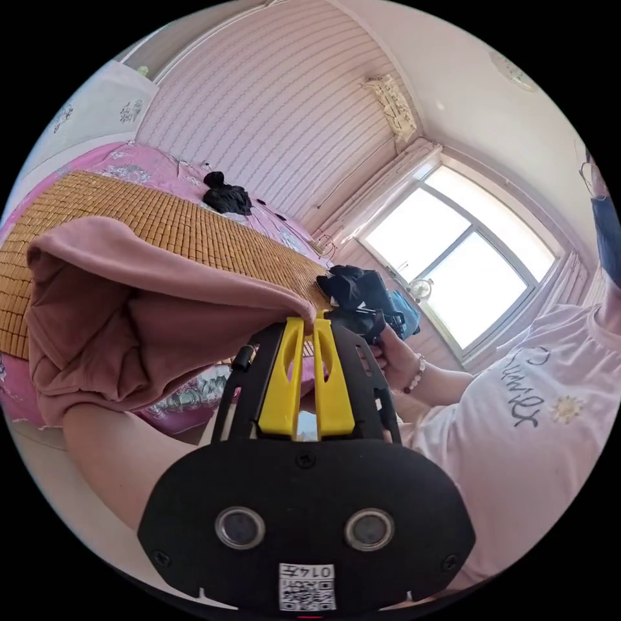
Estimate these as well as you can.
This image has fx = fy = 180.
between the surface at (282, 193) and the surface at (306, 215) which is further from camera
The surface at (306, 215)

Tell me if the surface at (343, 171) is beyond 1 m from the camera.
Yep

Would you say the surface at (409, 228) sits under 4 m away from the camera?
Yep

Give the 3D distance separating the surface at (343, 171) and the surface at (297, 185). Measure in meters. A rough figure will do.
0.7 m

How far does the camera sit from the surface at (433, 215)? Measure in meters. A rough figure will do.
1.9 m

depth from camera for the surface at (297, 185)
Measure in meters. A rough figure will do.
1.8 m

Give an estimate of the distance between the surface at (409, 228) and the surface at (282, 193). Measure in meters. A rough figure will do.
1.6 m

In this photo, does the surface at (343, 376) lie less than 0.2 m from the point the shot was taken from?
Yep

